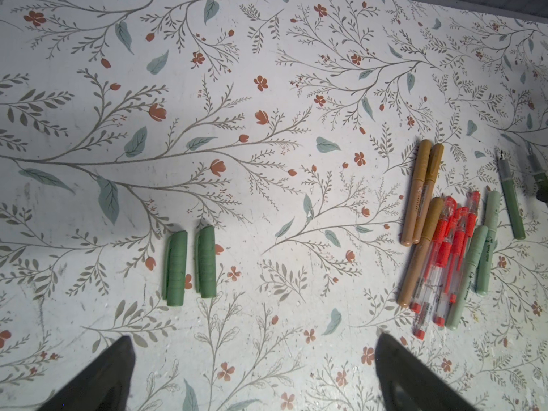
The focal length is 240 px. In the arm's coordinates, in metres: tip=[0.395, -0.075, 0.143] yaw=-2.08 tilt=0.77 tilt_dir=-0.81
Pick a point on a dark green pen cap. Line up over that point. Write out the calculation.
Dark green pen cap: at (205, 251)
Where the gripper would land: (212, 308)
Gap right in the picture ~ -0.009 m
Gap up in the picture ~ 0.045 m
Picture right, in the arm's axes = (cos(yaw), sin(yaw)) = (cos(-2.08), sin(-2.08)) = (-0.487, -0.873)
Picture up, in the arm's axes = (-sin(yaw), cos(yaw)) = (0.873, -0.487)
Move = gap right * picture right + gap up * picture up = -0.009 * (-0.487, -0.873) + 0.045 * (0.873, -0.487) = (0.044, -0.014) m
Goal = tip + move = (0.395, -0.075) + (0.044, -0.014) = (0.439, -0.089) m
Distance to move = sqrt(0.044**2 + (-0.014)**2) = 0.046 m
Lined up already (within 0.02 m)? 0.046 >= 0.02, so no
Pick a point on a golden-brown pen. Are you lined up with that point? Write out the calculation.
Golden-brown pen: at (425, 146)
Where the gripper would land: (212, 308)
Gap right in the picture ~ 0.260 m
Gap up in the picture ~ 0.175 m
Picture right, in the arm's axes = (cos(yaw), sin(yaw)) = (cos(-2.08), sin(-2.08)) = (-0.487, -0.873)
Picture up, in the arm's axes = (-sin(yaw), cos(yaw)) = (0.873, -0.487)
Move = gap right * picture right + gap up * picture up = 0.260 * (-0.487, -0.873) + 0.175 * (0.873, -0.487) = (0.026, -0.312) m
Goal = tip + move = (0.395, -0.075) + (0.026, -0.312) = (0.421, -0.387) m
Distance to move = sqrt(0.026**2 + (-0.312)**2) = 0.313 m
Lined up (within 0.02 m)? 0.313 >= 0.02, so no
